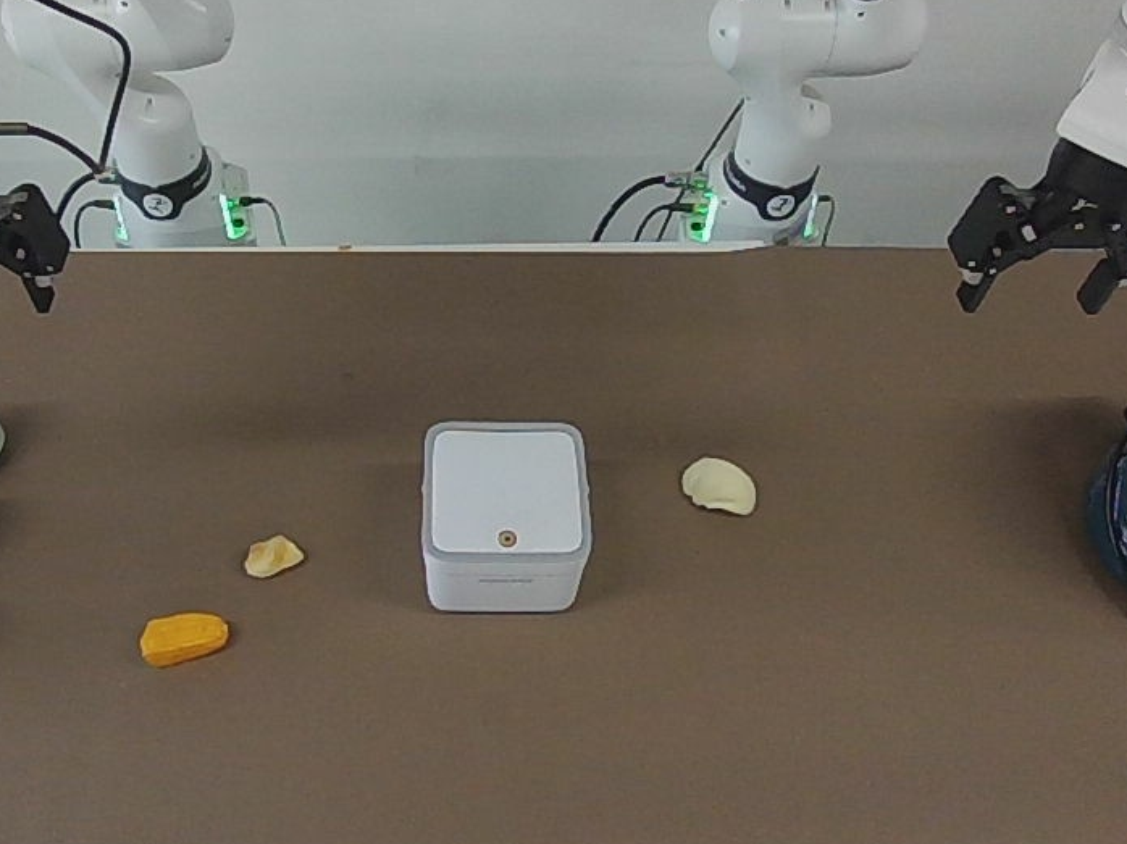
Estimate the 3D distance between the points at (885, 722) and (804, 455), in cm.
29.4
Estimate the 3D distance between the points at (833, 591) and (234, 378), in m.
0.675
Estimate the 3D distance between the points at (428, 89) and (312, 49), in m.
0.213
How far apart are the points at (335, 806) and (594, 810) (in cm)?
22.2
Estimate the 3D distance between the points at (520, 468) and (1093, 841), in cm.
58.3
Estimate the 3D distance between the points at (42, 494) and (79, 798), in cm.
32.4
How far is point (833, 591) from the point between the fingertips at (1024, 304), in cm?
35.4
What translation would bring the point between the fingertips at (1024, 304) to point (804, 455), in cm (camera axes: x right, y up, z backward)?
-4.8, -11.6, -34.4
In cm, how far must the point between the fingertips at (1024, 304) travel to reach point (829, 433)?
36.9
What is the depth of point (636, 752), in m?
0.879
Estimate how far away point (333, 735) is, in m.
0.882
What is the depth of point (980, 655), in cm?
94.0
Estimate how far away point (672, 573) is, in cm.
98.8
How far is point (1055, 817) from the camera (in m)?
0.855
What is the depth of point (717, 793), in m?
0.860
